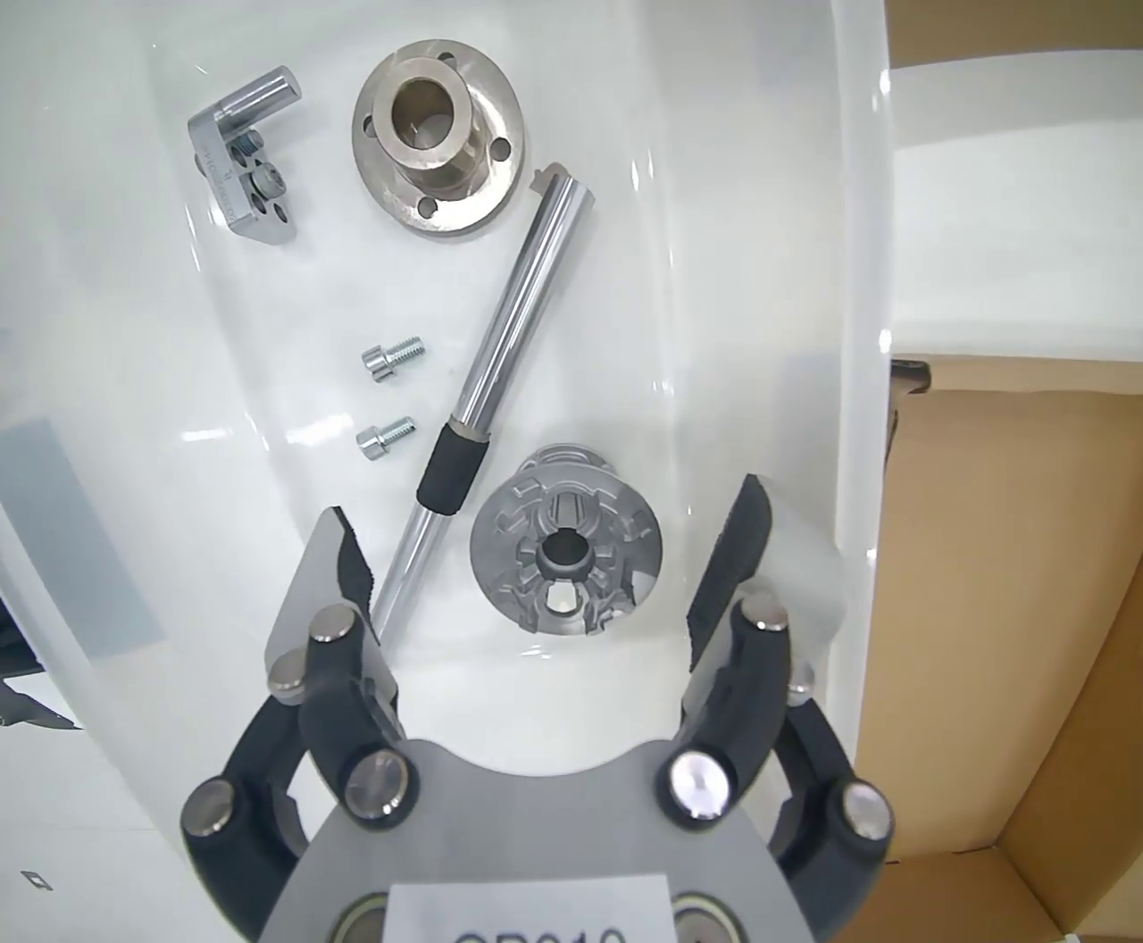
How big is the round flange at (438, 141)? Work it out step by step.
Real size ≈ 6.2 cm
Endpoints: (438, 39), (438, 233)
Apparent size = 233 − 39 = 194 px
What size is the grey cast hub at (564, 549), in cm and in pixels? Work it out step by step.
Real size ≈ 5.1 cm
Endpoints: (503, 613), (628, 484)
Apparent size = √((628 − 503)² + (613 − 484)²) = 180 px
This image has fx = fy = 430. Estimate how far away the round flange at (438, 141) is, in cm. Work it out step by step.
Depth = focal length × real size / apparent size = 430 × 6.2 / 194 = 13.7 cm
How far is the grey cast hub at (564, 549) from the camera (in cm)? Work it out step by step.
Depth = focal length × real size / apparent size = 430 × 5.1 / 180 = 12.2 cm
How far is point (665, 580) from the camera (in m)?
0.194
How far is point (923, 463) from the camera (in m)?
0.172
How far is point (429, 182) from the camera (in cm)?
13.6
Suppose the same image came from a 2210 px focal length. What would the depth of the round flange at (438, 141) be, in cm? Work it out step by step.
Depth = focal length × real size / apparent size = 2210 × 6.2 / 194 = 70.6 cm
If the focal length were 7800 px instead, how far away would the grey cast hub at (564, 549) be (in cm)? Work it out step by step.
Depth = focal length × real size / apparent size = 7800 × 5.1 / 180 = 221.0 cm
